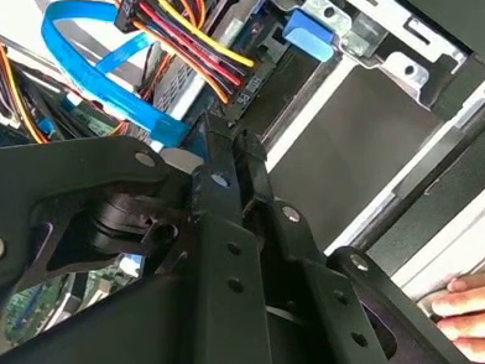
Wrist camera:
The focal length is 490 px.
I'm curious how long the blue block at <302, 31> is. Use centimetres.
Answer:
Somewhere around 1.8 cm.
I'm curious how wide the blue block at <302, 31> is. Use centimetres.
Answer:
The blue block at <302, 31>: about 1.0 cm.
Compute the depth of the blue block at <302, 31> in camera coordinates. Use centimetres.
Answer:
About 15.6 cm from the camera.
